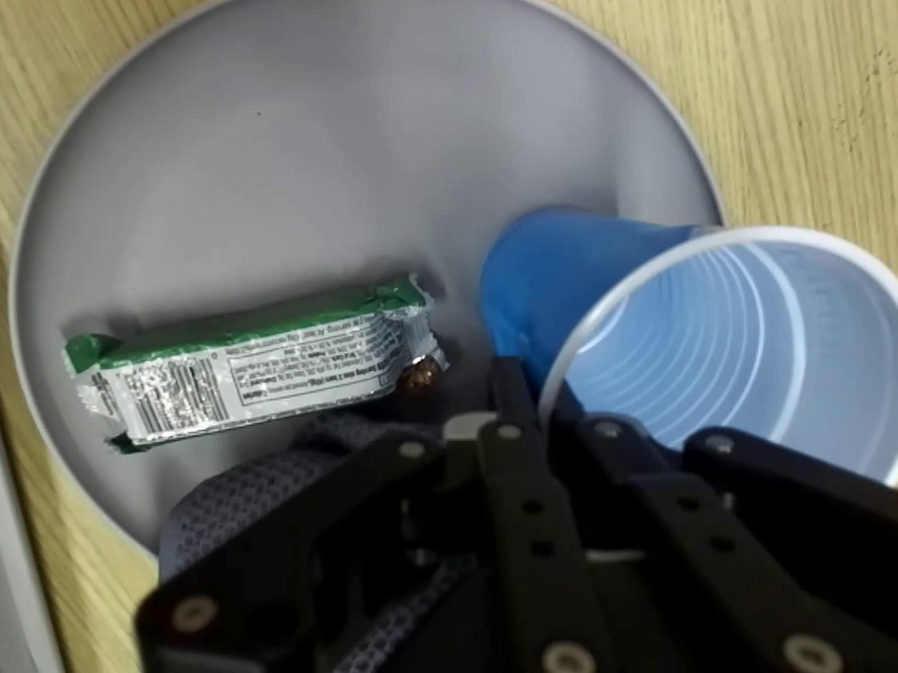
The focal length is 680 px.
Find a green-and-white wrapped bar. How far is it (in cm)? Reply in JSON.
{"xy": [252, 360], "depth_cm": 24.0}
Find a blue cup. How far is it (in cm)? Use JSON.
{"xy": [569, 270], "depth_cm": 17.0}
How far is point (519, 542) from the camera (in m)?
0.09
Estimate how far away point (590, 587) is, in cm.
8.0
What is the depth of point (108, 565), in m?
0.31
